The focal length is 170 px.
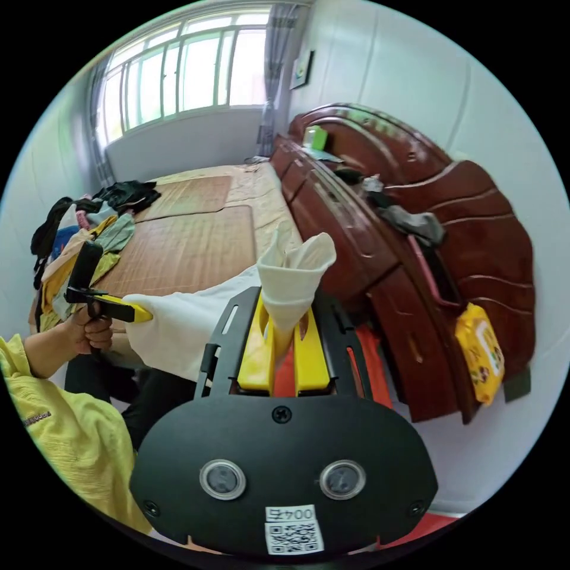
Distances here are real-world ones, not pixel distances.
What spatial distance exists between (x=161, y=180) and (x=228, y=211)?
1.046 m

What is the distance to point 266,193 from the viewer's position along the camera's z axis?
802 millimetres

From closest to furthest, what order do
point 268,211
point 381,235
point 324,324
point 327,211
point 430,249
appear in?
point 324,324 → point 430,249 → point 381,235 → point 327,211 → point 268,211

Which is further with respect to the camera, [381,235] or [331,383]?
[381,235]

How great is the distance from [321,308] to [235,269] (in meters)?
0.480

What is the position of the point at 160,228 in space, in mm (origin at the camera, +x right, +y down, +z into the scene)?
(-624, -297, 644)

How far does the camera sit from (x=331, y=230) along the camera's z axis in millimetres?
474

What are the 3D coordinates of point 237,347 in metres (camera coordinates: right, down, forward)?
(-0.023, 0.026, 0.072)

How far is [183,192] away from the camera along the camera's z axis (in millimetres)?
861

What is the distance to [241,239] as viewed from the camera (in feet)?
2.007

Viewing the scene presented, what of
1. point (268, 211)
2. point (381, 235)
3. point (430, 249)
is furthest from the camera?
point (268, 211)

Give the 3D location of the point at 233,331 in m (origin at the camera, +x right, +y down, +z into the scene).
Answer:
(-0.027, 0.021, 0.079)

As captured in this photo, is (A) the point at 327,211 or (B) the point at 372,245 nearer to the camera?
(B) the point at 372,245

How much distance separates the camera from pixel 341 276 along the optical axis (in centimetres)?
42.0

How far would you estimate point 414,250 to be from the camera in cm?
24.9

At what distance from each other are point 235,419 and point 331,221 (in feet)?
1.730

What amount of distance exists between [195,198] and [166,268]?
55.6 centimetres

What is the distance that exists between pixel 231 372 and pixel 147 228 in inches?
38.17

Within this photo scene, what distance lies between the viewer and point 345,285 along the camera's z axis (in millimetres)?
405

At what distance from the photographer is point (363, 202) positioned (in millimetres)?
362

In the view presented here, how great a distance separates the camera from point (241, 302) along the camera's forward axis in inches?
3.74

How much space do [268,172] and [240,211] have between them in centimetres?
50.7
